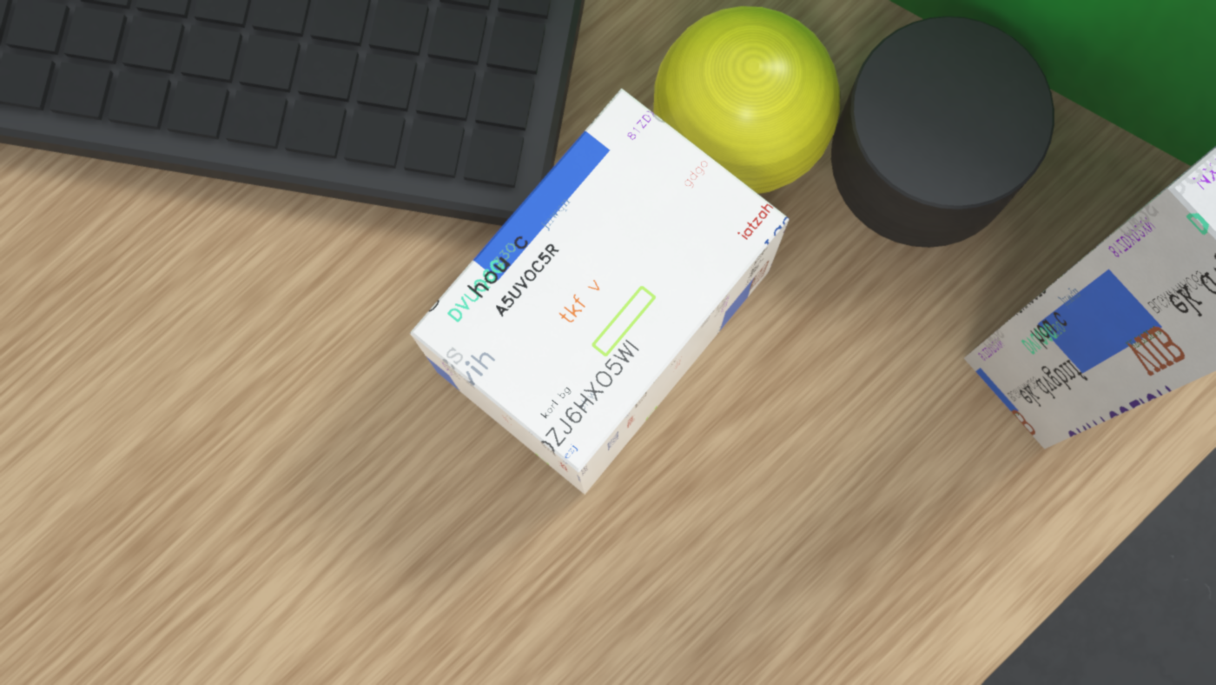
depth from camera for the cylinder at pixel x=941, y=130
=> 17.1 inches
In this picture, how far from the camera is the spot at x=452, y=11?
=> 18.6 inches
Which has the larger depth value, the box at pixel x=602, y=289 or the spot at x=808, y=193?
=> the spot at x=808, y=193
